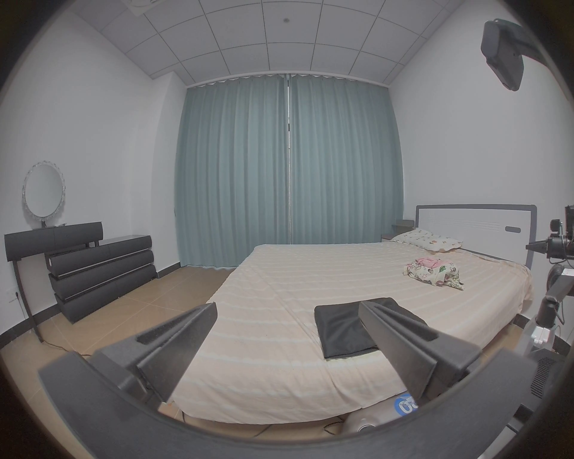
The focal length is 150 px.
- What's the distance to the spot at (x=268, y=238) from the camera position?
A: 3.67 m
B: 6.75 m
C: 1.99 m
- C
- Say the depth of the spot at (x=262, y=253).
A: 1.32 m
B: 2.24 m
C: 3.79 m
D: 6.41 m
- A
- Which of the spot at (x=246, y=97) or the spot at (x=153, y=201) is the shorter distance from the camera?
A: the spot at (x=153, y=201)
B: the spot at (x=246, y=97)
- A
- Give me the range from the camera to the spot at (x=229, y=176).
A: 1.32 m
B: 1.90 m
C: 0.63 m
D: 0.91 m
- B
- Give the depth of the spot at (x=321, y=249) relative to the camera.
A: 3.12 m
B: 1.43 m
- B
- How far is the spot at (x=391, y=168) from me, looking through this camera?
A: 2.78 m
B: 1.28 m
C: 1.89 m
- C
